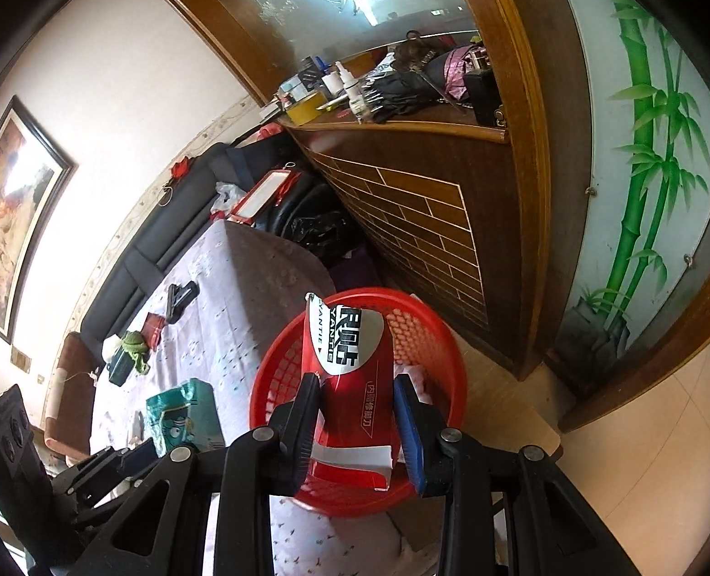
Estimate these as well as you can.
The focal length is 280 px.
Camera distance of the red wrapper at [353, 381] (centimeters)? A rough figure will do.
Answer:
Roughly 11cm.
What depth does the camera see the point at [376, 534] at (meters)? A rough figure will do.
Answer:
Estimated at 0.21m.
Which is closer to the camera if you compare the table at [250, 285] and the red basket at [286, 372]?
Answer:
Pretty sure it's the red basket.
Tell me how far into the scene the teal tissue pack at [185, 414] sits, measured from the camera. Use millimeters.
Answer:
139mm, roughly.
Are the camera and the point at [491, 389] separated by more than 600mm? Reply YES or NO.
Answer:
NO
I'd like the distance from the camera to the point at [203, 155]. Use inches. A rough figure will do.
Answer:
Depth: 52in.
